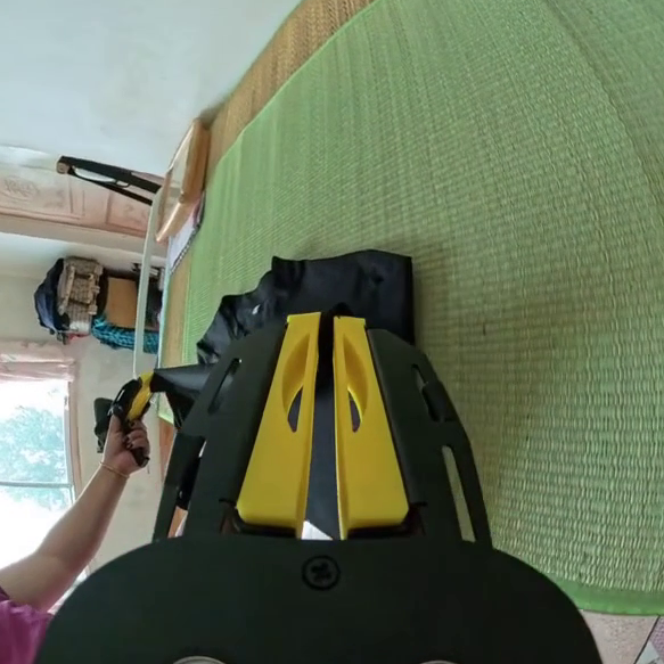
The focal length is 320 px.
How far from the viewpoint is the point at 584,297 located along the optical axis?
210mm

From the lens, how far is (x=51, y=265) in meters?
2.46

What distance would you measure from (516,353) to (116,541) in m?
4.69

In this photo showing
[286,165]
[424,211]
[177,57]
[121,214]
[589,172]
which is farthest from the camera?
[121,214]

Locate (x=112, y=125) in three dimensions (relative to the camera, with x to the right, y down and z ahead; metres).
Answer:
(-0.998, -0.932, 1.056)

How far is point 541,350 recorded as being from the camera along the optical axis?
0.780 feet

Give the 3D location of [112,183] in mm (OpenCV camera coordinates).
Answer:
(-1261, -844, 1451)

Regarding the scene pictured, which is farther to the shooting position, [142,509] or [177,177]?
[142,509]

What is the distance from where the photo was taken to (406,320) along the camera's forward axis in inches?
13.23

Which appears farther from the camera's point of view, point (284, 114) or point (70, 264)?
point (70, 264)

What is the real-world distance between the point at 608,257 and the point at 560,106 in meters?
0.16

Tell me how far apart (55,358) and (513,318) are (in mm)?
4195

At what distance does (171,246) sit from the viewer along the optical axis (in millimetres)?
1345

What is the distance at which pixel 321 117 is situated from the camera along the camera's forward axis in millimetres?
528

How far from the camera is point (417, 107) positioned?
358mm

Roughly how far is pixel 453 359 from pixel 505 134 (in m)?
0.24

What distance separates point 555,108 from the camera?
0.720 feet

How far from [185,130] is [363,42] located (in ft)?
3.63

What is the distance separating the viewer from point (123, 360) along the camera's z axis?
3369 millimetres

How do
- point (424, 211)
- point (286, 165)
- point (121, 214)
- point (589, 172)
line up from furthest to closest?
point (121, 214) > point (286, 165) > point (424, 211) > point (589, 172)

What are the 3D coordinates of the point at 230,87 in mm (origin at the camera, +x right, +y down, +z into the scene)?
(-389, -942, 976)

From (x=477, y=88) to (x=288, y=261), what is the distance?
1.221ft
